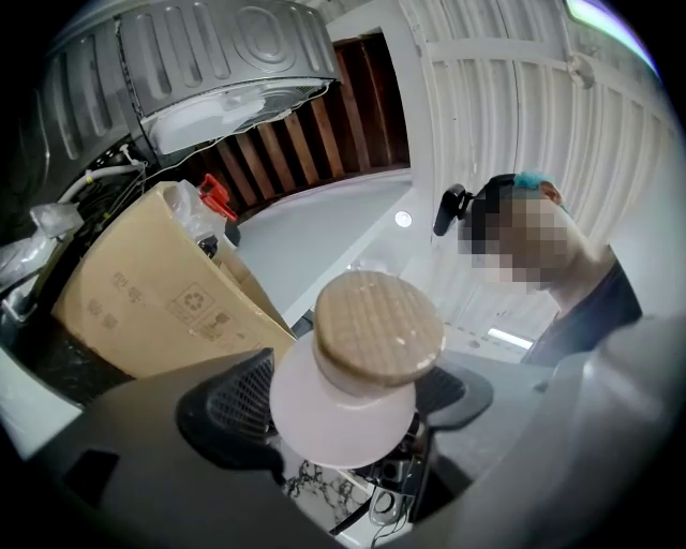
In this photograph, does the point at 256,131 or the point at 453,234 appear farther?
the point at 453,234

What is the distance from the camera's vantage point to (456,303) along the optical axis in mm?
2234

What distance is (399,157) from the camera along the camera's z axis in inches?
52.09

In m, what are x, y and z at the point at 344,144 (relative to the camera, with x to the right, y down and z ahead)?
(0.012, -1.189, 1.277)

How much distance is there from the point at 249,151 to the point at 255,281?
150.4 centimetres

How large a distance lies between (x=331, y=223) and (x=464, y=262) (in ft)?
5.40

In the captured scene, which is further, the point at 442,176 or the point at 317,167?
the point at 317,167

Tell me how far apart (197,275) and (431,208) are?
5.484ft

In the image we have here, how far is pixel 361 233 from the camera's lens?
0.94 m

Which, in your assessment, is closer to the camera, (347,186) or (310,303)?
(310,303)

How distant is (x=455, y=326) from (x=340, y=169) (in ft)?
10.15

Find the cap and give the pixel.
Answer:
(378, 326)

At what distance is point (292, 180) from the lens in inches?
62.01

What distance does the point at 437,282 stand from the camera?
221.4 centimetres

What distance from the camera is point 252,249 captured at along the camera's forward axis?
3.957ft

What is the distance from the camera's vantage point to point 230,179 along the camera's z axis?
1.53 m

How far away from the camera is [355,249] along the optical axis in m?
0.90

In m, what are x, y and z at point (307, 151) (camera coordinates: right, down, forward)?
(-0.353, -1.172, 1.346)
